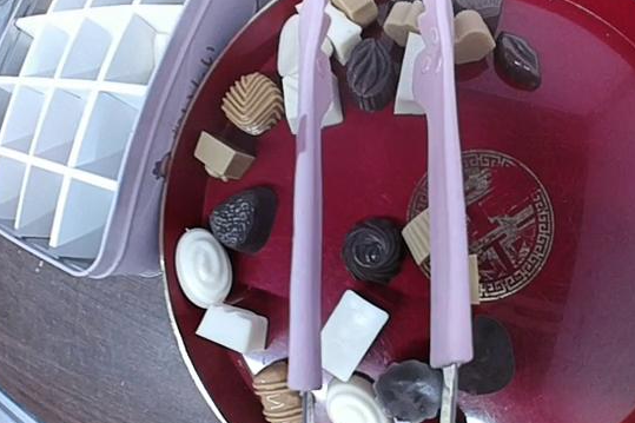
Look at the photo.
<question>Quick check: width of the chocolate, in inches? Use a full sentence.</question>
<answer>The physical width of the chocolate comes out to 1.0 inches.</answer>
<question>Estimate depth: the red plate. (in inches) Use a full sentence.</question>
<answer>The red plate lies at roughly 6.8 inches from the camera.</answer>
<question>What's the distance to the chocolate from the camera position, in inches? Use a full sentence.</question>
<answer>Seen from the camera, the chocolate lies at a depth of 6.6 inches.</answer>
